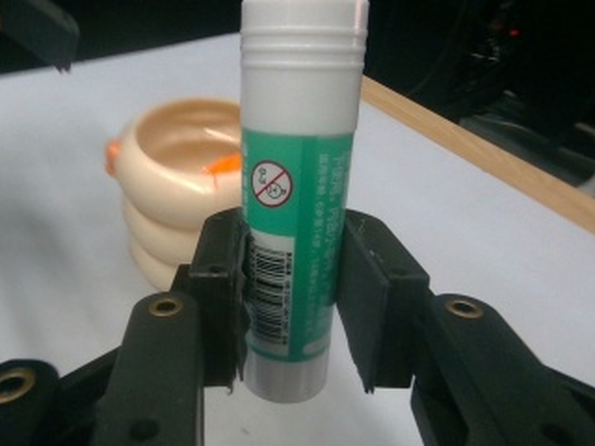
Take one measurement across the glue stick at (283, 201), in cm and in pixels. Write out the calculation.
Real size: about 2.3 cm
Endpoints: (242, 201), (344, 201)
Size in the image = 344 - 242 = 102 px
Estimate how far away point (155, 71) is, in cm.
49.5
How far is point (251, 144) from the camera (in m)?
0.085
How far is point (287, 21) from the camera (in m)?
0.073
